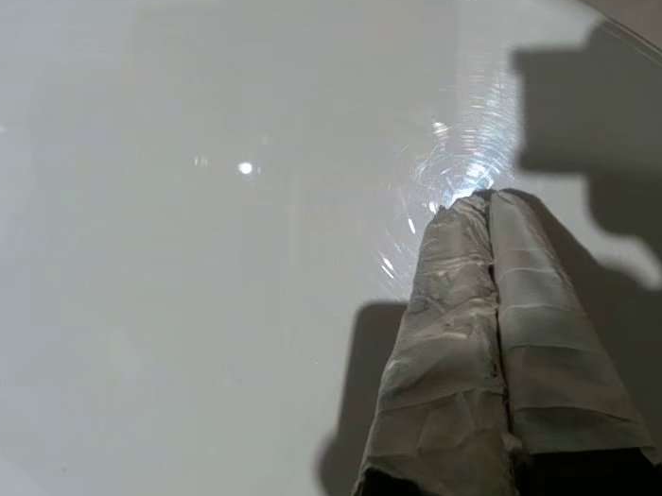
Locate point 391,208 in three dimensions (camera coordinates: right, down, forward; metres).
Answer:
(0.016, -0.010, 0.157)

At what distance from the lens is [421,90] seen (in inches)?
5.79

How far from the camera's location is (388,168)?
0.155m

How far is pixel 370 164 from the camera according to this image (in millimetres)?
158

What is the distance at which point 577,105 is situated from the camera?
13.3 cm

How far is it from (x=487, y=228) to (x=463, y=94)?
0.116ft

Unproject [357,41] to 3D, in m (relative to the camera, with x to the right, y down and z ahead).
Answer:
(0.007, -0.051, 0.152)

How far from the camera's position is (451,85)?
14.4 cm

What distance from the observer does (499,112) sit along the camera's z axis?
5.52 inches

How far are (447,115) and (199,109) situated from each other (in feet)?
0.231

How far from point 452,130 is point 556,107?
0.99 inches

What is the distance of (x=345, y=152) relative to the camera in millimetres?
160

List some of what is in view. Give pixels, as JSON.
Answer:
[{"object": "lid", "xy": [102, 233]}]

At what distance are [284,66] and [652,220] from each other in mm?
99

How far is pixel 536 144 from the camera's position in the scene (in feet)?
0.453
